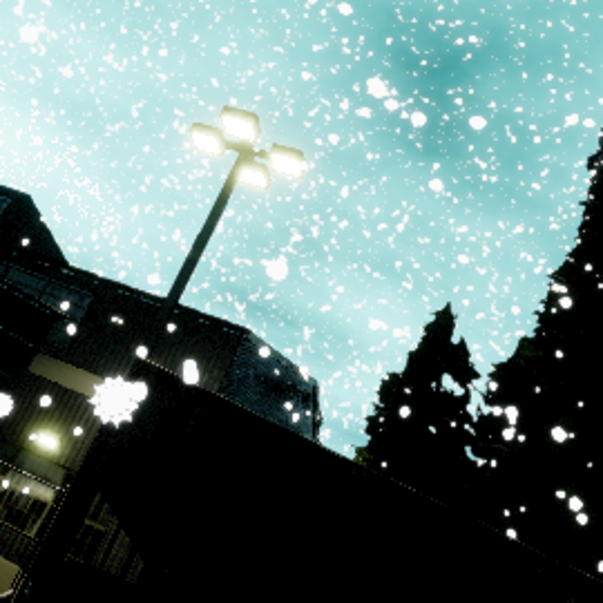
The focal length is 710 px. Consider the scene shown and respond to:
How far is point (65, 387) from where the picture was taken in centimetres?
1750

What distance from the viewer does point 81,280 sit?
60.8ft

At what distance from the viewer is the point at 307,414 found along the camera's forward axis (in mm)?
27821

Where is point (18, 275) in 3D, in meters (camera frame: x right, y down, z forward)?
(-7.47, -0.83, 18.88)

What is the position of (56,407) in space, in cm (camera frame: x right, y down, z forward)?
(-571, 224, 1734)

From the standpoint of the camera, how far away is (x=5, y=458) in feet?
56.3

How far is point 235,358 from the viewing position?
1774 centimetres

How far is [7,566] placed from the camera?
16201mm

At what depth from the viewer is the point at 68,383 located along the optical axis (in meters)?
17.5

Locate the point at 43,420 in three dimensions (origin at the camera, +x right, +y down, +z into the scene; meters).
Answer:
(-5.97, 2.52, 17.25)

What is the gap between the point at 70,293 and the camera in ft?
60.9

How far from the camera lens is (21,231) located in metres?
23.6
